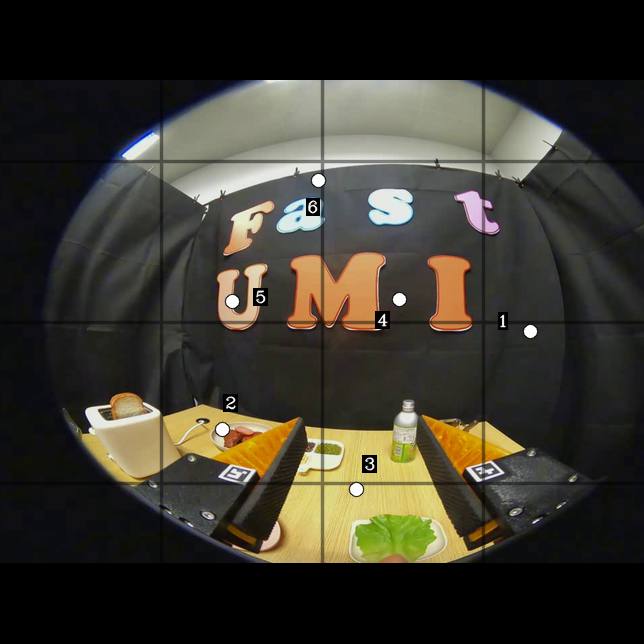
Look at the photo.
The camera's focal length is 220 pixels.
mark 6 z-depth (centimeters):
93.7
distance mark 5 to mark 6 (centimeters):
82.5
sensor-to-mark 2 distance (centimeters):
57.1
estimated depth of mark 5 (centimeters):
101.4
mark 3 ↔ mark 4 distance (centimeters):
67.6
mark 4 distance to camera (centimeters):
73.6
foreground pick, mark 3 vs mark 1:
mark 3
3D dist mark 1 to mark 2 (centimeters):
115.9
